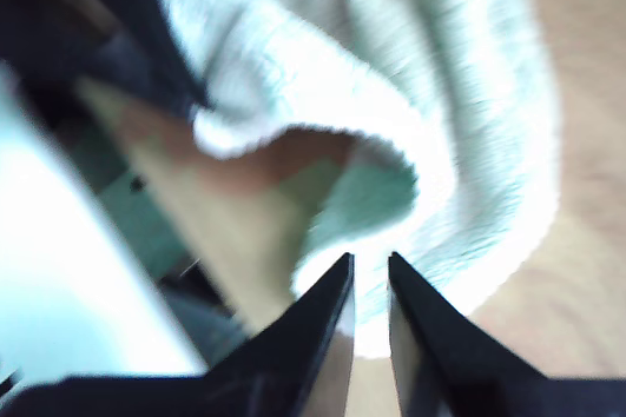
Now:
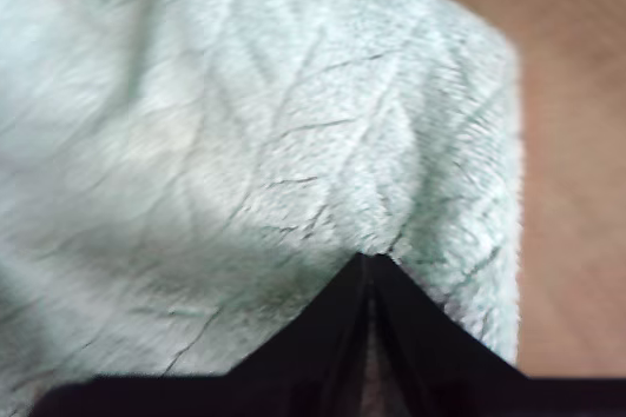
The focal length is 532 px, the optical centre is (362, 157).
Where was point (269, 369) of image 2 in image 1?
on the gripper
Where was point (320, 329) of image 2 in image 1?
on the gripper
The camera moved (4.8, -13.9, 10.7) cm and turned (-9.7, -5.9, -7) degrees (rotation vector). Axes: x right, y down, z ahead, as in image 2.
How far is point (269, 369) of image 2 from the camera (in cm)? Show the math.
In image 1: it moves with the camera, so can't triangulate
Estimated depth ≈ 8.0 cm
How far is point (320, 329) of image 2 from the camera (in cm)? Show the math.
In image 1: it moves with the camera, so can't triangulate
Estimated depth ≈ 9.1 cm
